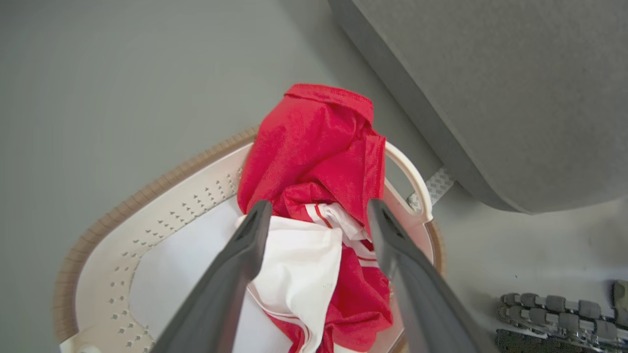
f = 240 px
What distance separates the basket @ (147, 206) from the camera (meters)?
It's 0.195 meters away.
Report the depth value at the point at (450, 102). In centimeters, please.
Depth: 32.2 centimeters.
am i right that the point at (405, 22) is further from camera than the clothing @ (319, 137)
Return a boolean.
True
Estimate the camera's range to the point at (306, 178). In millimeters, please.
249 millimeters from the camera.
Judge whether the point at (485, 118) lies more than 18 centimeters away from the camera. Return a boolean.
True
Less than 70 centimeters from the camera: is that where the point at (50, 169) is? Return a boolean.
True
